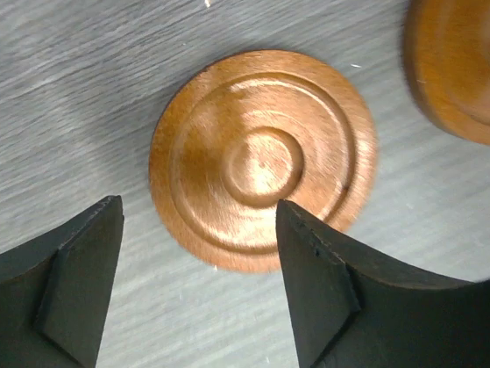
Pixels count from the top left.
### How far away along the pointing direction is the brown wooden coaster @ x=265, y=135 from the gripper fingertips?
About 4.1 centimeters

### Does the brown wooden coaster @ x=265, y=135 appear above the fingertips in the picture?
Yes

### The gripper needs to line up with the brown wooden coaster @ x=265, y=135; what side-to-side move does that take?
3.1 centimeters right

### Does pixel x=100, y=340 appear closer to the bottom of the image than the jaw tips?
Yes

